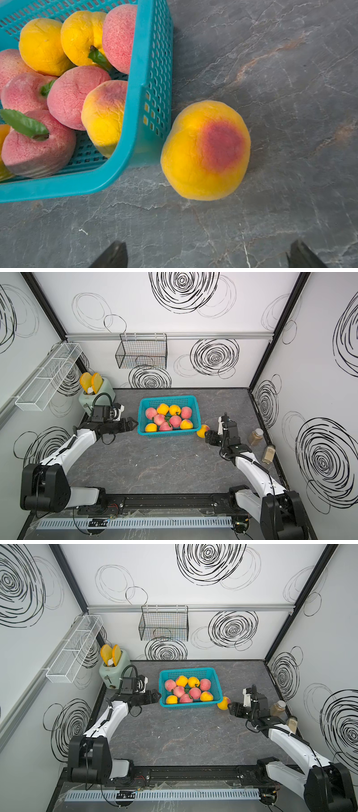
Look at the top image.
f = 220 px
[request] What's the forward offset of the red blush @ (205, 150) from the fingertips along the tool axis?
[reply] around 6.0 centimetres
